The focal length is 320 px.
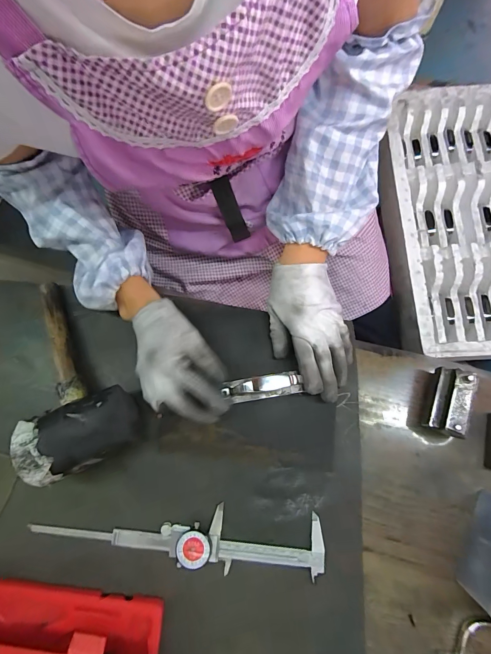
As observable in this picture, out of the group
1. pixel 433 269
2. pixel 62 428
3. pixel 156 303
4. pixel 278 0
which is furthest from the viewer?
pixel 433 269

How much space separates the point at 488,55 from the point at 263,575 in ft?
7.874

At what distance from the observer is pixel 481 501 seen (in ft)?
1.183

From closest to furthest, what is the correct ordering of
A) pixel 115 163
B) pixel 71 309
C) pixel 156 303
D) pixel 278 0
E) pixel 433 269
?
pixel 278 0 < pixel 115 163 < pixel 156 303 < pixel 71 309 < pixel 433 269

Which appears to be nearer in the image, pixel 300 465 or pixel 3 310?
pixel 300 465

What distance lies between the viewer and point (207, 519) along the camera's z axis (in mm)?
362

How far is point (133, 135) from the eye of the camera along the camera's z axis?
0.251m

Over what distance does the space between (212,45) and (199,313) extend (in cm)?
27.5

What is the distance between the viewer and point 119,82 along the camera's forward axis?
8.00 inches

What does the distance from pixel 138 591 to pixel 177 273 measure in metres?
0.406

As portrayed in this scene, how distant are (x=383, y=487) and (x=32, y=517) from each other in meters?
0.401

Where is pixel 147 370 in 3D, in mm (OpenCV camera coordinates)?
(-105, 47, 348)

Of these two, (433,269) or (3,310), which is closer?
(3,310)

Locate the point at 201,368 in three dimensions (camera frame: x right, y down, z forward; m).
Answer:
(-0.048, 0.045, 0.353)

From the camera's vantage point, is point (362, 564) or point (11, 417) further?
point (11, 417)

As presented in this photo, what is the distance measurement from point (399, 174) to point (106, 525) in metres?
0.738

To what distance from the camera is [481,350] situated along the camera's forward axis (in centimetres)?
54.7

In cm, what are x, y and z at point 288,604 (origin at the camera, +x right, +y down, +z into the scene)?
(4.6, 29.7, 34.7)

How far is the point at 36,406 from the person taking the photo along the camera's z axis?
0.400 meters

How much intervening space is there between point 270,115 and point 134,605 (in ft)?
1.604

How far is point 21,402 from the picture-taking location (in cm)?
40.0

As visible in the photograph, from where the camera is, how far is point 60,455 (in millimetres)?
322

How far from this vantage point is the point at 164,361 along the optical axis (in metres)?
0.346
